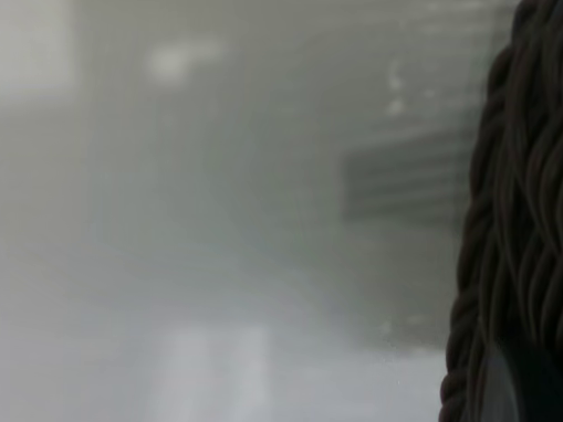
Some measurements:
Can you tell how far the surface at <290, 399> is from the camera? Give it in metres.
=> Approximately 0.211 metres.
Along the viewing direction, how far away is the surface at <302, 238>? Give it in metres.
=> Approximately 0.195 metres.
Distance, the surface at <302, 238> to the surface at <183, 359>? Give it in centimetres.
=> Approximately 5.1 centimetres.
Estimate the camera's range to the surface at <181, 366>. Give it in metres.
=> Approximately 0.200 metres.
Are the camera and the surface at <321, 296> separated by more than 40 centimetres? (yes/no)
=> No.
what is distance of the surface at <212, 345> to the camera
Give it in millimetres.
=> Approximately 200 millimetres.
